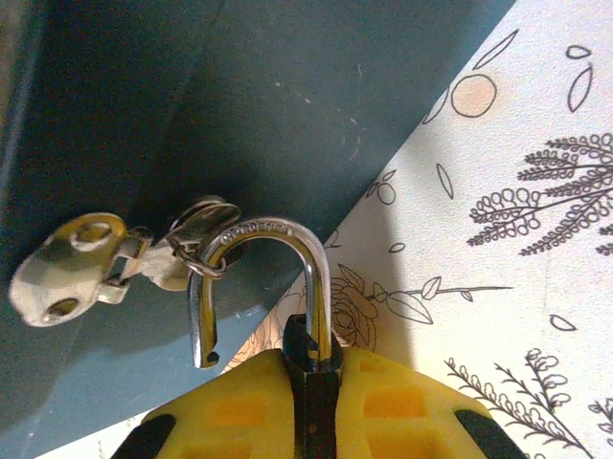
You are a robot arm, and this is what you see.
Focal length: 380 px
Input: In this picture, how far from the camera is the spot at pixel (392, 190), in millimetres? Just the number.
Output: 91
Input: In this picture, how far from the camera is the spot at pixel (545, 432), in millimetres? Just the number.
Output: 72
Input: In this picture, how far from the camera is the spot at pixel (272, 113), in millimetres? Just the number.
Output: 67
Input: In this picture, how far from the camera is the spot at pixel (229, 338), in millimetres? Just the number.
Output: 116
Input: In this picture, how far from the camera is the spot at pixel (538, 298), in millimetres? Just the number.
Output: 72
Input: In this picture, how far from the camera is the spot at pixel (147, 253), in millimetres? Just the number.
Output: 69
